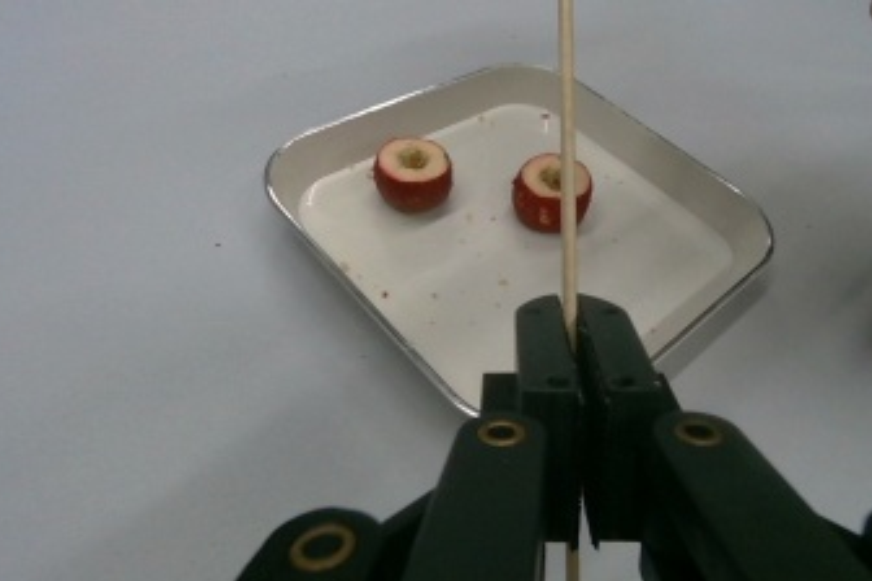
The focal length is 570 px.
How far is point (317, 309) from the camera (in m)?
0.187
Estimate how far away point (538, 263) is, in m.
0.209
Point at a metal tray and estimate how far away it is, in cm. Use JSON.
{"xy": [442, 268], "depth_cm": 20.2}
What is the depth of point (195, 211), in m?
0.207
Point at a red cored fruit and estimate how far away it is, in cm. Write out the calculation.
Pixel: (411, 162)
Edge pixels: (375, 175), (450, 175)
Apparent span = 450 - 375 = 75 px
Real span ≈ 2.7 cm
Depth = focal length * real span / apparent span = 570 * 2.7 / 75 = 20.5 cm
